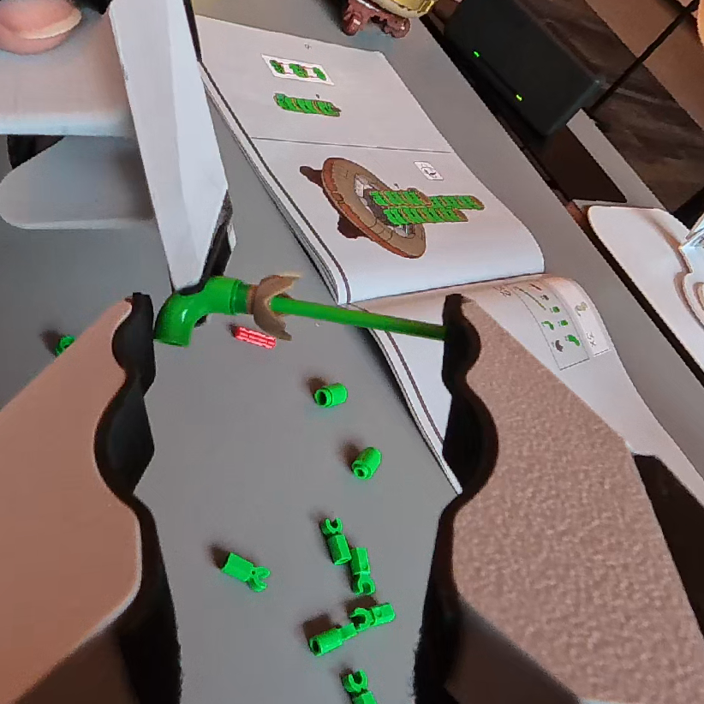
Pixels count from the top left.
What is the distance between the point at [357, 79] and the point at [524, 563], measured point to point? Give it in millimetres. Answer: 411 millimeters.
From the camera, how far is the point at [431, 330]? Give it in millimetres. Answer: 142 millimeters.
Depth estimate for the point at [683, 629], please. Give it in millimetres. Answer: 71 millimeters.
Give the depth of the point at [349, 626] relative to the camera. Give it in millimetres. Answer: 202 millimeters.
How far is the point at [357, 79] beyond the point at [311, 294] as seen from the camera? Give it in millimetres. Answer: 146 millimeters.
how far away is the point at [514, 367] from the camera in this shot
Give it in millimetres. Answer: 110 millimeters.
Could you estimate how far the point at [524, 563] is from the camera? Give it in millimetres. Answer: 77 millimeters.
